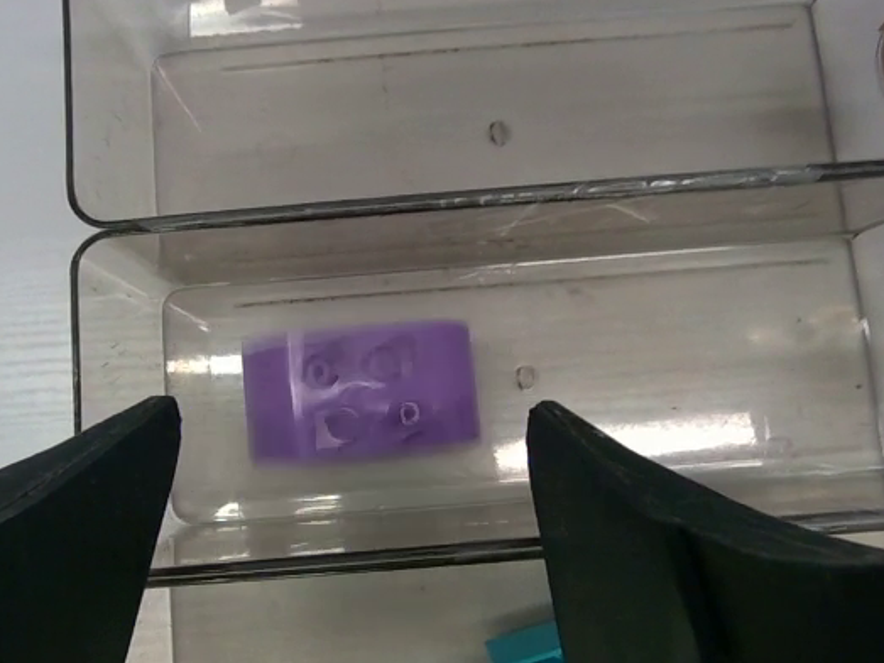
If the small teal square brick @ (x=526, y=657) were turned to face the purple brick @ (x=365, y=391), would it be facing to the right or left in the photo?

left

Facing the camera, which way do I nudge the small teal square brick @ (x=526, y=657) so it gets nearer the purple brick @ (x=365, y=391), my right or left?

right

